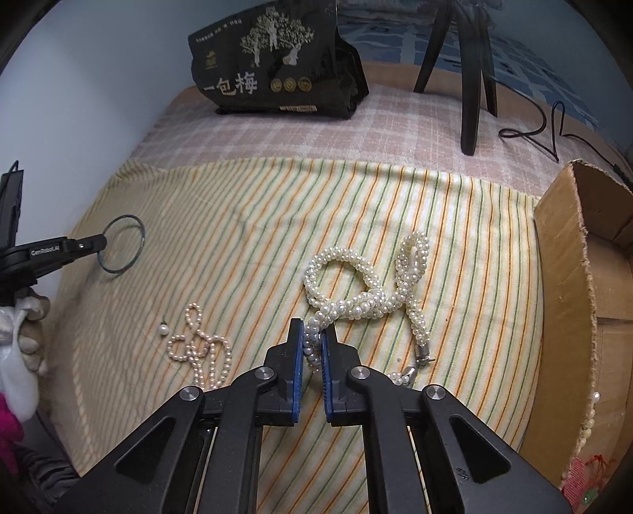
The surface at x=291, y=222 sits 17.7 cm from the camera.
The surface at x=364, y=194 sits 17.2 cm from the camera.
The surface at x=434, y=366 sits 11.5 cm from the camera.
